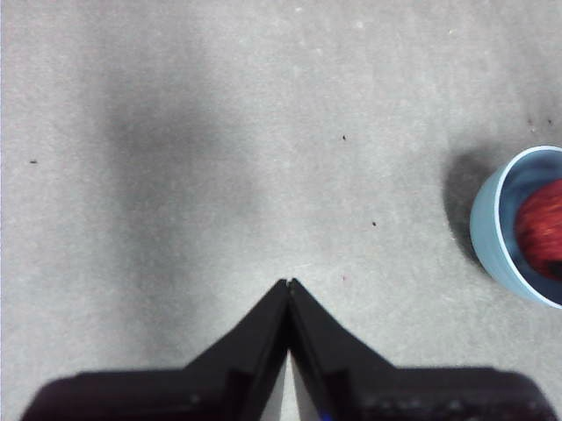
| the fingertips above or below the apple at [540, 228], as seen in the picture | below |
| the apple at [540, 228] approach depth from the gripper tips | 0.172 metres |
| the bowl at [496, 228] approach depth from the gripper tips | 0.143 metres |
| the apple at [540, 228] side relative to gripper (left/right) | right |
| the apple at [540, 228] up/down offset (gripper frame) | down 0.046 metres |
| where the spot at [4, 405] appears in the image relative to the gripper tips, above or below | below |
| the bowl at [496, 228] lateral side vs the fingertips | right |
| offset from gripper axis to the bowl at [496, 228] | right 0.139 metres, then down 0.034 metres |
